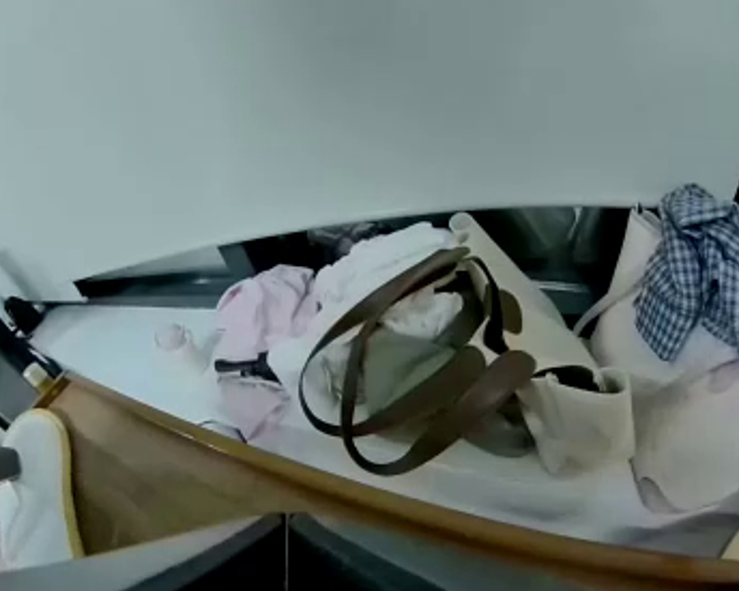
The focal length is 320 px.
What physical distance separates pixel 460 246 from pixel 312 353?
0.237 m

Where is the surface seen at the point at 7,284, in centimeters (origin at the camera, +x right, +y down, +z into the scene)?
(-191.1, -17.6, 109.9)

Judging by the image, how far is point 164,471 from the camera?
0.180 metres

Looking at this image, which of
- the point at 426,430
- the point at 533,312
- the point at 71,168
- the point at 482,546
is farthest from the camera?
the point at 71,168

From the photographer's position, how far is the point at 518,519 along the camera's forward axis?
1.203 ft

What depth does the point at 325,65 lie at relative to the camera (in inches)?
15.31

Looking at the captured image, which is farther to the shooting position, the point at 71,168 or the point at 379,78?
the point at 71,168

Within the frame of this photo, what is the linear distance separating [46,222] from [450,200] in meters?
1.044

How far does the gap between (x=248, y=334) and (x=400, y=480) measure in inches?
15.21

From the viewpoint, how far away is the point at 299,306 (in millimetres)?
611

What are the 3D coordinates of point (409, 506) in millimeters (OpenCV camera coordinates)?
(24, 104, 143)

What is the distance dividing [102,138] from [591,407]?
0.834m

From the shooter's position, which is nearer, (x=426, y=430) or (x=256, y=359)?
(x=426, y=430)

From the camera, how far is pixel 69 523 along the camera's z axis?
5.45 inches

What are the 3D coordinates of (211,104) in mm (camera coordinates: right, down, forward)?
(-222, -303, 436)

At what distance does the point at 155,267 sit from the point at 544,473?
1232 millimetres

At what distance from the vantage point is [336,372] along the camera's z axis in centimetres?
44.9

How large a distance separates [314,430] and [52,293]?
1.413 metres

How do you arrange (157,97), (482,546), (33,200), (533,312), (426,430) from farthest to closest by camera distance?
(33,200), (157,97), (533,312), (426,430), (482,546)

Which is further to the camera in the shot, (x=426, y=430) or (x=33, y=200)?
(x=33, y=200)

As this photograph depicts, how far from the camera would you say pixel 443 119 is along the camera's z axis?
41.3 cm

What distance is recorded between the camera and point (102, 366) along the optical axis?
822 mm

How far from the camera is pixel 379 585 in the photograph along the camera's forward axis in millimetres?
55
